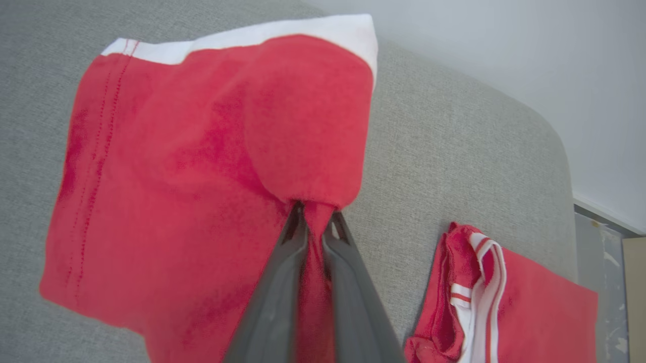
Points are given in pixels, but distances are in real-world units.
**how far apart the spot at pixel (469, 302) and the spot at pixel (483, 24)**
Measured in 3D, the distance from the spot at pixel (469, 302) to the spot at pixel (483, 24) is 40.3 cm.

**Can you tell me whether the spot at pixel (408, 189) or the spot at pixel (483, 24) is closer to the camera?**
Of the spot at pixel (408, 189) and the spot at pixel (483, 24), nearest the camera position is the spot at pixel (408, 189).

**Am I right that the spot at pixel (406, 84) is closer to the camera than the spot at pixel (383, 278), or not? Return a boolean.**
false

**Report the point-to-point distance between the spot at pixel (406, 84) and the spot at pixel (506, 125).**
The straight-line distance between the spot at pixel (406, 84) and the spot at pixel (506, 125) is 13.9 cm.

**Which is at less depth: the spot at pixel (63, 73) or the spot at pixel (506, 125)?**
Of the spot at pixel (506, 125) and the spot at pixel (63, 73), the one nearer the lens is the spot at pixel (63, 73).

